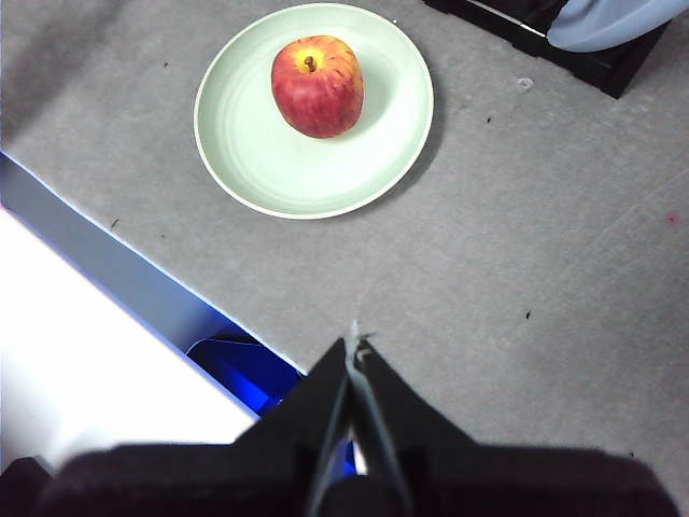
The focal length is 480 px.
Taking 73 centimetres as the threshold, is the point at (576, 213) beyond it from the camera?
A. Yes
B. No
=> B. No
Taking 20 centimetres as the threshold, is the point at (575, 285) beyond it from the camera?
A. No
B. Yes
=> B. Yes
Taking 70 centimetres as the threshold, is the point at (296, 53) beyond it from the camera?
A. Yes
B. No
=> B. No
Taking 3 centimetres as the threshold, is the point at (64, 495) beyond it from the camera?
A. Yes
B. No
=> A. Yes
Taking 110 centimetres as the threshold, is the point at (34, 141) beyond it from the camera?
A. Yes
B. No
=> B. No
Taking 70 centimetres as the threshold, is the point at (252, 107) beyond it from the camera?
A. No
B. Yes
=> A. No
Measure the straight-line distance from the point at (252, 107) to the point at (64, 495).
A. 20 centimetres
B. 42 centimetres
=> B. 42 centimetres
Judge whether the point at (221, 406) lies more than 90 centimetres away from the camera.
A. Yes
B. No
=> B. No
